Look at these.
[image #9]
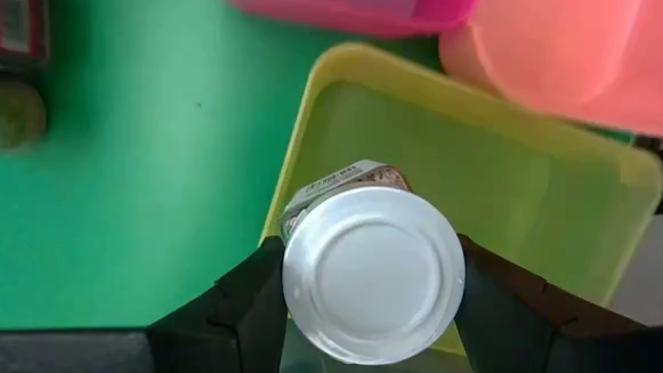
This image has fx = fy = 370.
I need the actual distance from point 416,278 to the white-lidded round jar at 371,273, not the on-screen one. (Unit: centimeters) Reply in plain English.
Approximately 1.1 cm.
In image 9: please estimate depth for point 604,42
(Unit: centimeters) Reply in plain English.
Point 604,42 sits about 23.2 cm away.
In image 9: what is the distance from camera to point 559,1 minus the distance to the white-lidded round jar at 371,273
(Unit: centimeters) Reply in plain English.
Estimated 13.2 cm.
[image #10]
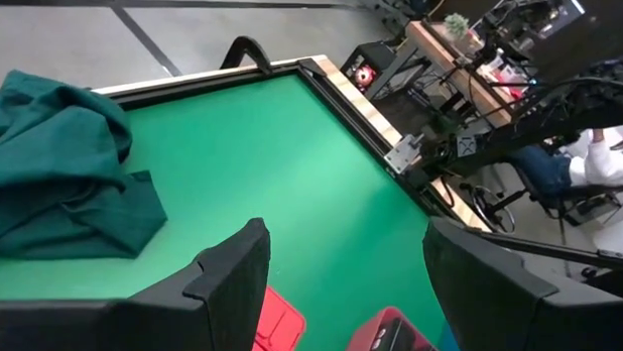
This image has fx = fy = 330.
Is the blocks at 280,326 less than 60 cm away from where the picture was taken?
yes
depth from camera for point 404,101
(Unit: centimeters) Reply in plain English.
Its depth is about 274.5 cm.
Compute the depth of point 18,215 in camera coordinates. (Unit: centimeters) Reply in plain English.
About 28.5 cm from the camera.
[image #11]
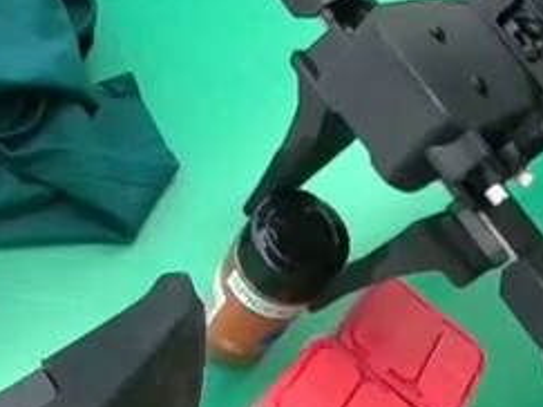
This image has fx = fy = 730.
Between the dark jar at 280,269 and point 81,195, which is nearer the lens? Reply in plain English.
the dark jar at 280,269
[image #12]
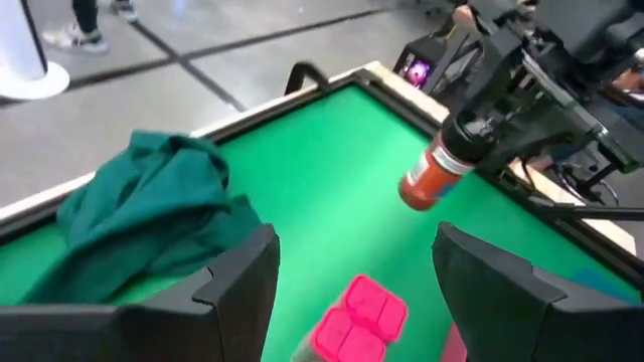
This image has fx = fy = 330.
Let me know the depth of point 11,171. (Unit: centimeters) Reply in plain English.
127.9 cm from the camera.
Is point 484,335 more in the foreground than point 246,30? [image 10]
yes
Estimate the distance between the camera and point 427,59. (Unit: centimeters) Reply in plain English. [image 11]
Its depth is about 21.1 cm.
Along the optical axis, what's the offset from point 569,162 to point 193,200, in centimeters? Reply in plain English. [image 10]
Approximately -170.1 cm.
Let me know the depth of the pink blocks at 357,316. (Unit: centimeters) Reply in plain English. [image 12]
Roughly 31.9 cm.
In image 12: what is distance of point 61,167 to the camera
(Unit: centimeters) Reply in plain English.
Somewhere near 135.1 cm.
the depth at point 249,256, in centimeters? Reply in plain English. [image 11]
I'd estimate 30.1 cm.
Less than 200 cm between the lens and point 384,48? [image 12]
no
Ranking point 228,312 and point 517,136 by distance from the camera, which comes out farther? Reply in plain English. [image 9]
Point 517,136 lies farther out.
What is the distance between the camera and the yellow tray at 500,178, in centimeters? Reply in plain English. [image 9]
24.4 cm.
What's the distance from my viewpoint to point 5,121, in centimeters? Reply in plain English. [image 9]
It's about 17.9 cm away.
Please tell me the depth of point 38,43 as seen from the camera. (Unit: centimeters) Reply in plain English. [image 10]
Looks like 145.1 cm.
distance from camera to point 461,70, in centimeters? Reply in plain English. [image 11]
Looks like 21.6 cm.
